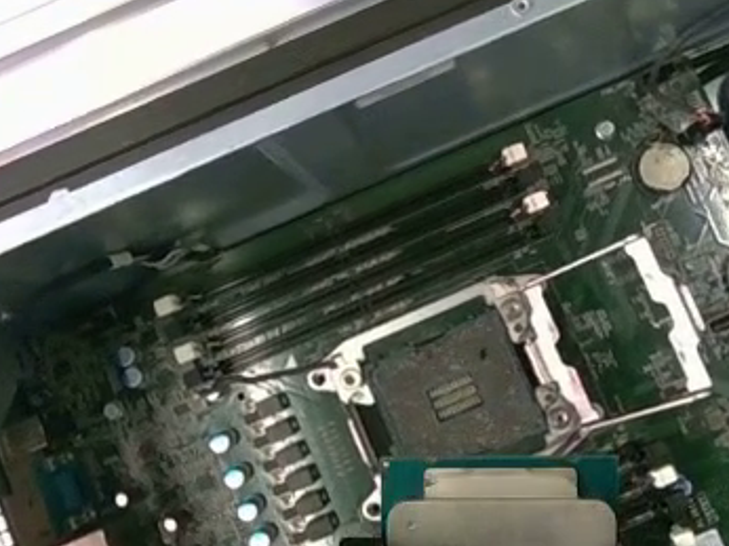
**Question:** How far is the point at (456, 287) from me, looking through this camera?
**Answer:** 0.334m.

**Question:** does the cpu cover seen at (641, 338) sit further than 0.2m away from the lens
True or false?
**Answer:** True.

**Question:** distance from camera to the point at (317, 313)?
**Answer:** 0.341m.

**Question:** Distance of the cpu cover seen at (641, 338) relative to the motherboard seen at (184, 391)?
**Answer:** 0.185m.

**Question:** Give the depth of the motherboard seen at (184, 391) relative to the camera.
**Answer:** 0.347m.

